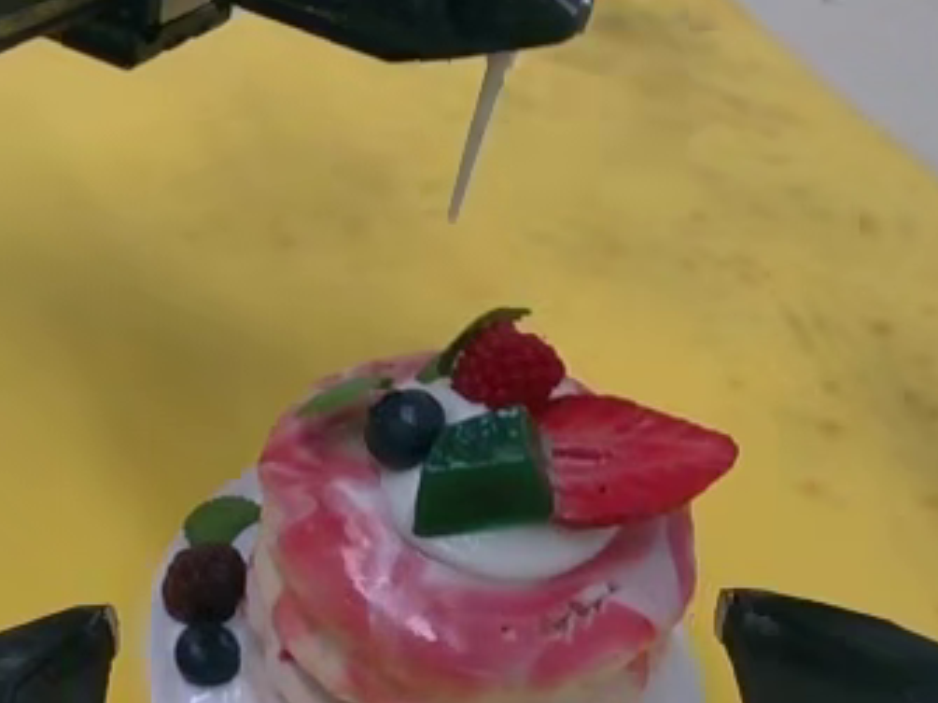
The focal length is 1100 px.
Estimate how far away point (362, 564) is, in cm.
19.0
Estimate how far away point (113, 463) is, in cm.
28.7
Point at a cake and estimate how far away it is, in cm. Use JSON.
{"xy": [463, 595], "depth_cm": 18.5}
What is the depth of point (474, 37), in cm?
18.3
